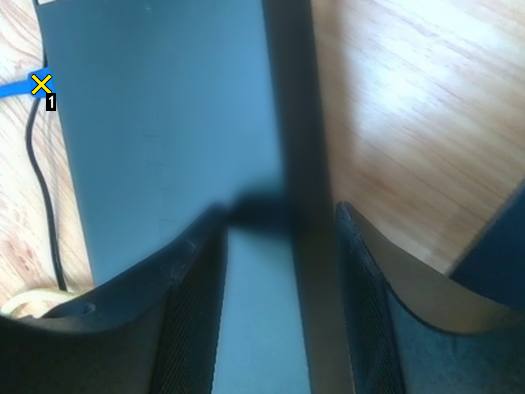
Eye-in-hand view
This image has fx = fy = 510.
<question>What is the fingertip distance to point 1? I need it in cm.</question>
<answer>around 13 cm</answer>
